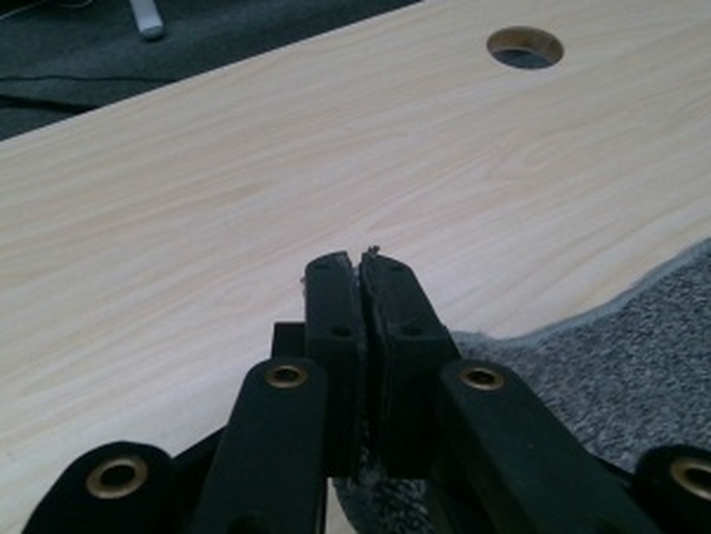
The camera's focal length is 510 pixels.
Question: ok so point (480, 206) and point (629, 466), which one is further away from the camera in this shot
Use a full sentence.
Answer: Looking at point (480, 206) and point (629, 466), the one further back is point (480, 206).

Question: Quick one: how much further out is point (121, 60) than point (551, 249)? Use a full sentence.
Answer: The extra depth of point (121, 60) over point (551, 249) is 44.2 inches.

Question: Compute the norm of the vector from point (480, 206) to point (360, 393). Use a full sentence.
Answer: The real-world distance between point (480, 206) and point (360, 393) is approximately 8.3 inches.

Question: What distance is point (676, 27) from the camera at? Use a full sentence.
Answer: From the lens, point (676, 27) is about 14.6 inches away.

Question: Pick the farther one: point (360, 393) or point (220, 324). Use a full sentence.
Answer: In terms of distance to the camera, between point (360, 393) and point (220, 324) the larger belongs to point (220, 324).

